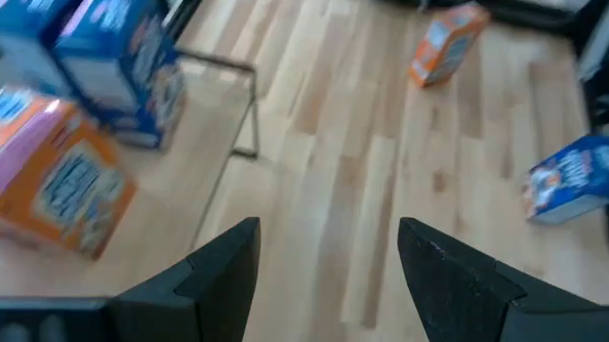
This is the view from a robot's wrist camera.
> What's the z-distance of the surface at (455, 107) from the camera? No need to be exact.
568 mm
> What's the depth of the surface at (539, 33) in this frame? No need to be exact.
679 mm
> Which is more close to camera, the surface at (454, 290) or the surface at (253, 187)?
the surface at (454, 290)
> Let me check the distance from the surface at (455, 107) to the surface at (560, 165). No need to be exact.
185 mm
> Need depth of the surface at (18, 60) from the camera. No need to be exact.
238 mm
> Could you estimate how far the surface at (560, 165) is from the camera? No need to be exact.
435 mm
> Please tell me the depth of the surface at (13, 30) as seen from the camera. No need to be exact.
210 mm
